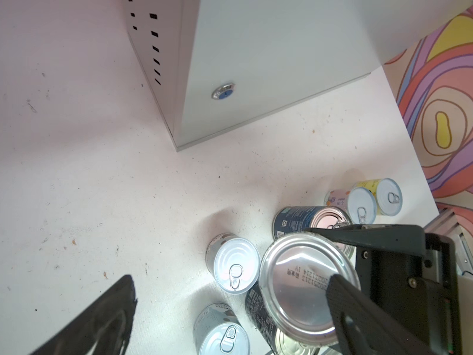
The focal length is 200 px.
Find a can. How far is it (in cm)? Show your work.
Position in the image: (232, 255)
Endpoints: (212, 276), (255, 247)
Size in pixels = sqrt((255 - 212)^2 + (276 - 247)^2) = 52 px
True size ≈ 7.5 cm
Distance = focal length * true size / size in pixels = 200 * 7.5 / 52 = 28.8 cm
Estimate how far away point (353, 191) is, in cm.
38.9
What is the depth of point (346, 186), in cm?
46.3
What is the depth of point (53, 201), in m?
0.29
